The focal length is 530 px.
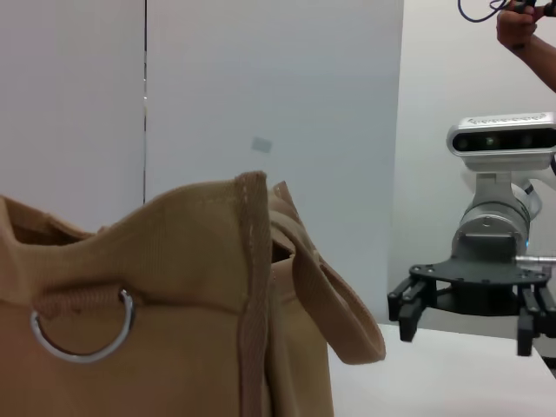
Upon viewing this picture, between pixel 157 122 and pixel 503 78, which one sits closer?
pixel 157 122

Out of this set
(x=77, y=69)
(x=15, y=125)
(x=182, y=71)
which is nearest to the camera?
(x=15, y=125)

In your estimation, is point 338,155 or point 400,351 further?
point 338,155

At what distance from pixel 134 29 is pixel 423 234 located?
56.36 inches

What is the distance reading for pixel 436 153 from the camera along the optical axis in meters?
1.99

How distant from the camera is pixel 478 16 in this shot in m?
2.03

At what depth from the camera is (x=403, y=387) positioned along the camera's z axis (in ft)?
1.94

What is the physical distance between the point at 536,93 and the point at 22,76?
178.8cm

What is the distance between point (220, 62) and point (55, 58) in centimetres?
26.6

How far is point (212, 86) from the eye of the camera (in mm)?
883

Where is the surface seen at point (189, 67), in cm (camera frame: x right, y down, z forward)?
(-13.8, -24.1, 89.0)

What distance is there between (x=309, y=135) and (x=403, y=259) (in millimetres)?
1296

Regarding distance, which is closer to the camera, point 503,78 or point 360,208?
point 360,208

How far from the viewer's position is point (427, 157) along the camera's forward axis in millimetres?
1998

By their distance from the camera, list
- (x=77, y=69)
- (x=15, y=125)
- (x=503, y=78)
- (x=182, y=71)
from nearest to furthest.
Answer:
1. (x=15, y=125)
2. (x=77, y=69)
3. (x=182, y=71)
4. (x=503, y=78)

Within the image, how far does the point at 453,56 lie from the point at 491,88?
0.18m

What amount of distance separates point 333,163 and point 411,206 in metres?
1.24

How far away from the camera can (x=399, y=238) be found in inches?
79.95

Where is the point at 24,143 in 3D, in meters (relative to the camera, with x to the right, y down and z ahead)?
(-0.305, -0.083, 0.659)

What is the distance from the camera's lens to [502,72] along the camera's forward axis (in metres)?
1.94

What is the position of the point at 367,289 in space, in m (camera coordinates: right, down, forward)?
(0.154, 0.127, 0.852)

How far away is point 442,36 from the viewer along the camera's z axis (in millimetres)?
1968

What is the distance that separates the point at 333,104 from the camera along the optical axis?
84.3 centimetres
